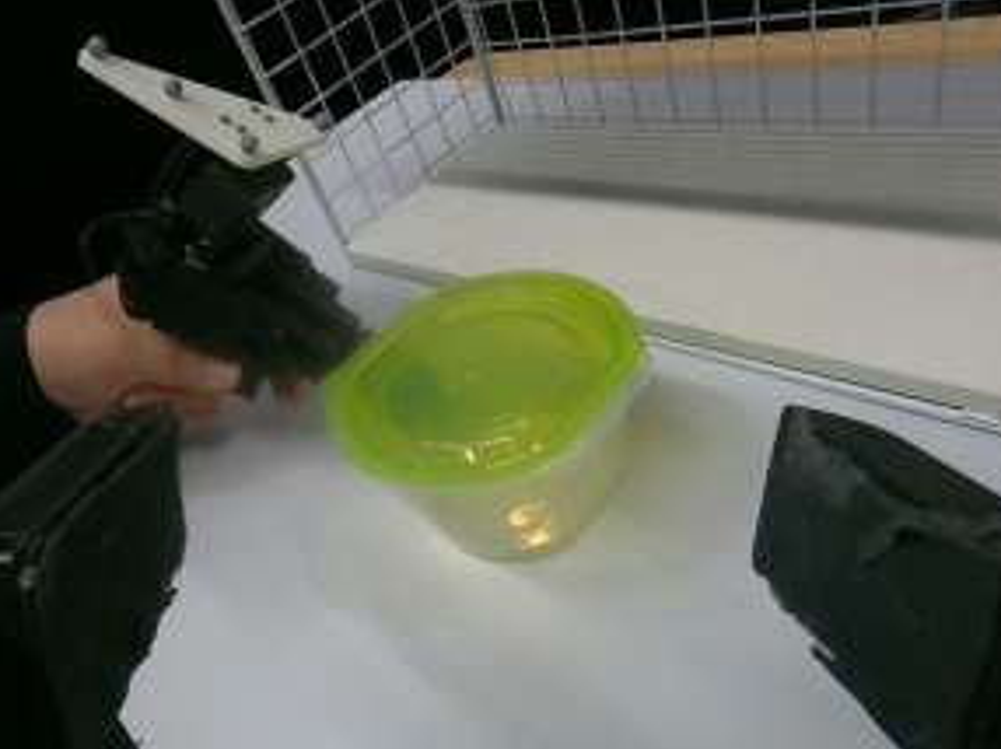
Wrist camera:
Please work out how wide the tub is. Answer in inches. Probably around 4.0in.
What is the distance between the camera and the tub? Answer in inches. It's 10.4in away.
